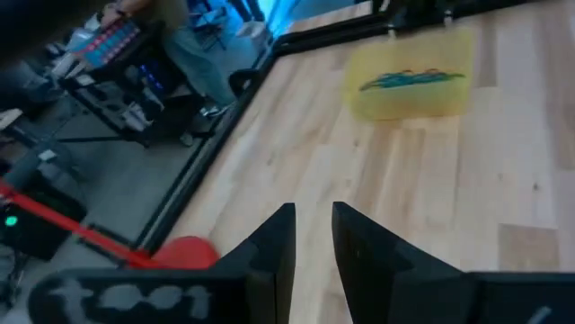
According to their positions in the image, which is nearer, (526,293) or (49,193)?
(526,293)

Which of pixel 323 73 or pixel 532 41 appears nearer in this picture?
pixel 532 41

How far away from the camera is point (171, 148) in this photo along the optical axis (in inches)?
99.28

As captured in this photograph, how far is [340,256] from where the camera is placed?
9.4 cm

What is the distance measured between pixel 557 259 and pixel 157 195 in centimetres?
224.6

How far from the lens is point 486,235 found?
0.309 m

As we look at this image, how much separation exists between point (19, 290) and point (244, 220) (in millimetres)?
2670

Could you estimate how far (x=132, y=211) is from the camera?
7.080 feet

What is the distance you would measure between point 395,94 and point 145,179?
7.758ft

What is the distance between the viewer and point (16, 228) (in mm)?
2077

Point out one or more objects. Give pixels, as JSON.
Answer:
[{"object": "bin", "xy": [409, 77]}]

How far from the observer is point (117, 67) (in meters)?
1.820

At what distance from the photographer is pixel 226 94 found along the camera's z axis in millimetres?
2615

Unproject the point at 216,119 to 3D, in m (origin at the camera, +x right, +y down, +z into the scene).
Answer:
(-0.627, -0.390, 2.486)

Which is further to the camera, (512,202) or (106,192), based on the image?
(106,192)

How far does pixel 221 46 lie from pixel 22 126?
2180 mm

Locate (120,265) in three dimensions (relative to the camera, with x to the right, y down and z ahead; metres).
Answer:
(-0.222, 0.133, 0.380)

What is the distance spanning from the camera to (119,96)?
7.741ft
